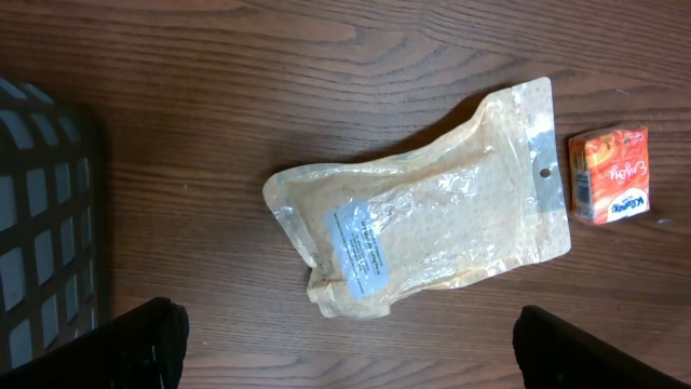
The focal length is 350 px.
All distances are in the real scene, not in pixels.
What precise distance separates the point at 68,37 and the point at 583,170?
1.322ft

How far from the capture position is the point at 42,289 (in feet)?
0.589

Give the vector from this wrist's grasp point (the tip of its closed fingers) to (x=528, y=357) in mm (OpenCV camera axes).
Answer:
(47, 8, -6)

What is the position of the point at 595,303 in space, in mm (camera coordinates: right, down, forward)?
(249, 108, 347)

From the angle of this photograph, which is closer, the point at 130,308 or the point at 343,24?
the point at 343,24

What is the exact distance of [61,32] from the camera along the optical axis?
23.9 cm

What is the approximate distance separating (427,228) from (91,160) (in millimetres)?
240

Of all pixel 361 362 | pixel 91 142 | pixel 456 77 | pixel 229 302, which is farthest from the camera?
pixel 361 362

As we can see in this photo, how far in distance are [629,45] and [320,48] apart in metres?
0.259

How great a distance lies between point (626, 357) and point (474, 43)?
0.856ft

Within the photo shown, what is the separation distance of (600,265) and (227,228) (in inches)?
13.78

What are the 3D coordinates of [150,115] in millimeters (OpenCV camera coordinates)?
(-145, -59, 258)

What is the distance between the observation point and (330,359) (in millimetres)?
325

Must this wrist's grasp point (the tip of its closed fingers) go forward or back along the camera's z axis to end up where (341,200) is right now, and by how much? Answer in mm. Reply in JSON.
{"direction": "forward", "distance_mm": 158}

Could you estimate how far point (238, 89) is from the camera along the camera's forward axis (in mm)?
261

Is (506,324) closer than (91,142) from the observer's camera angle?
No

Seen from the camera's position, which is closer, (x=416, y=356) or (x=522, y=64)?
(x=522, y=64)

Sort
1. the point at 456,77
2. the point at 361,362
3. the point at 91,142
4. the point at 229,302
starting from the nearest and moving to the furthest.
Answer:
the point at 91,142
the point at 456,77
the point at 229,302
the point at 361,362

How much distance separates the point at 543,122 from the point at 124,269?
1.158 feet

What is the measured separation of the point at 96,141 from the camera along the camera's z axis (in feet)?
0.831

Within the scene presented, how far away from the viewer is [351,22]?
26.0cm

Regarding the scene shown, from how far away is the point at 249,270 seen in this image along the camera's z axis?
295mm

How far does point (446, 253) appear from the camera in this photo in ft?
0.926

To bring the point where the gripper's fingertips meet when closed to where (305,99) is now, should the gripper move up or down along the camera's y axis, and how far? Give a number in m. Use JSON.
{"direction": "up", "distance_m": 0.107}

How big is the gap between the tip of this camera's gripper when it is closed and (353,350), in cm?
25.6

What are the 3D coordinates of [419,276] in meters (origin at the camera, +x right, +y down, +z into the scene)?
(0.060, 0.066, 0.287)

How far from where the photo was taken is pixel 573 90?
0.961 feet
